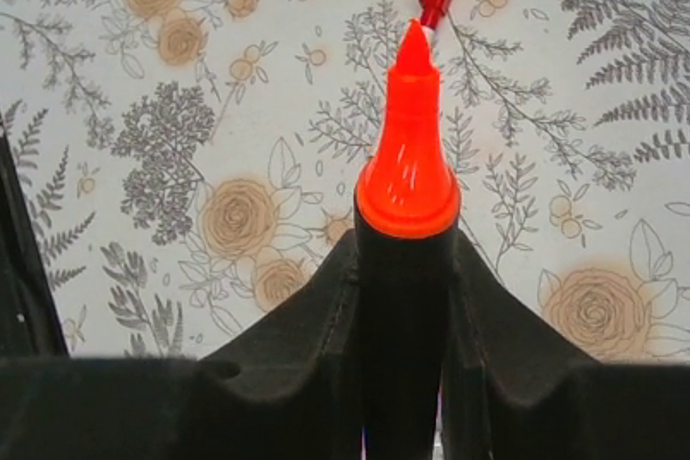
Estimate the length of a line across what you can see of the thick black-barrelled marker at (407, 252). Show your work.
Physical size ≈ 1.5 cm
Opposite edges: (359, 252), (452, 252)
Size in pixels = 452 − 359 = 93 px
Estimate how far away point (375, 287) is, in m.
0.109
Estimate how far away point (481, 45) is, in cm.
31.9
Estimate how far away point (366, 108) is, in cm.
32.5
